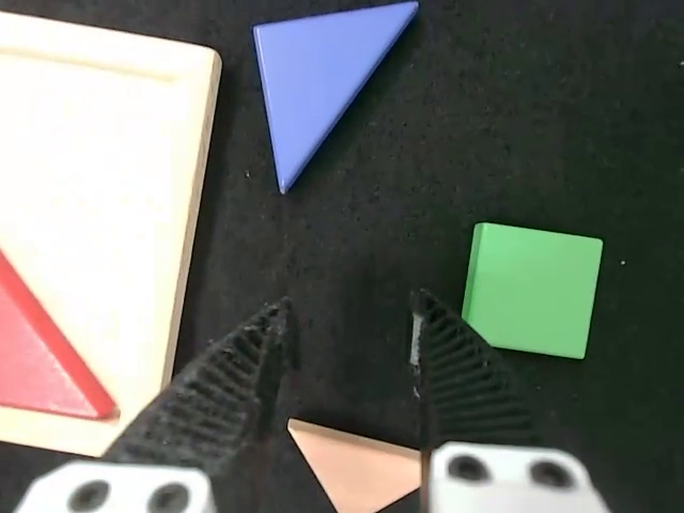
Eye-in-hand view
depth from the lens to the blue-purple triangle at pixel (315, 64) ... 14.0 cm
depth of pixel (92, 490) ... 7.3 cm
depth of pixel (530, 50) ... 14.8 cm
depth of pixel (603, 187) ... 14.8 cm
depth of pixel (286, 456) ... 14.9 cm
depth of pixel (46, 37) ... 14.6 cm
